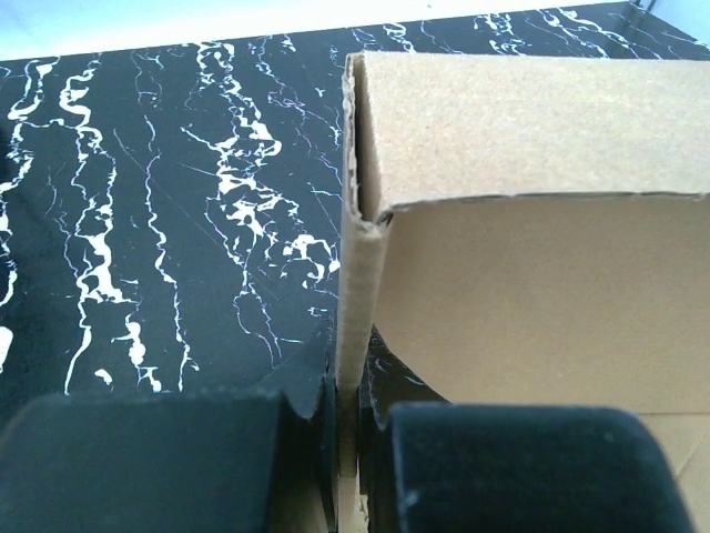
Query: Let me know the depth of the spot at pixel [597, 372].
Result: 18.3 centimetres
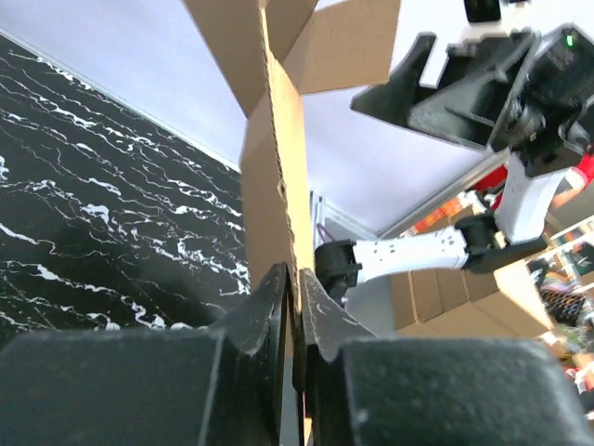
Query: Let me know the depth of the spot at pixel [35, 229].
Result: 48.9 centimetres
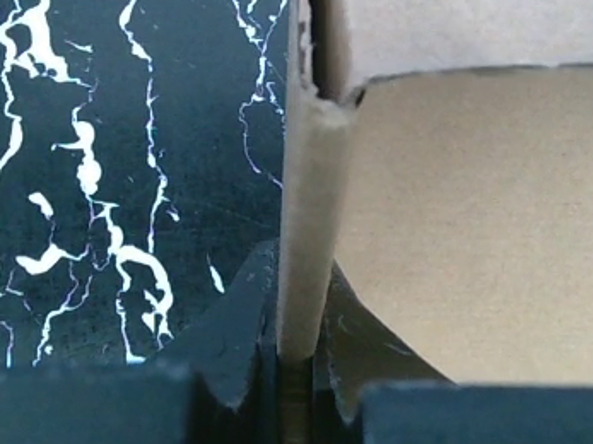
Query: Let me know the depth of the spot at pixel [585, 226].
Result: 16.1 centimetres
